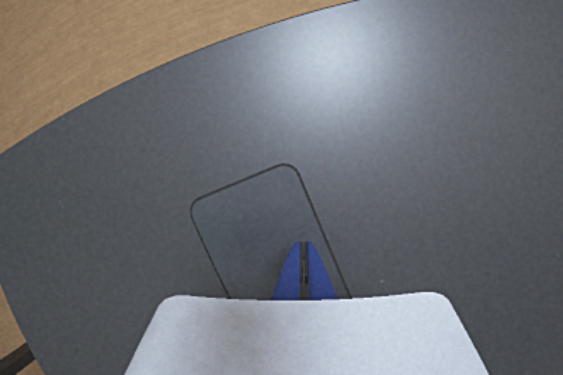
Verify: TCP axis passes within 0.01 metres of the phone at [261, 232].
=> no
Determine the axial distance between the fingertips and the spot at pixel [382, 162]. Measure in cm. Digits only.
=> 3.9
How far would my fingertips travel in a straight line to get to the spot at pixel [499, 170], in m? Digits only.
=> 0.146
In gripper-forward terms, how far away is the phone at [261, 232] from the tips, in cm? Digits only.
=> 1.6
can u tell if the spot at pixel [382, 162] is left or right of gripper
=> right
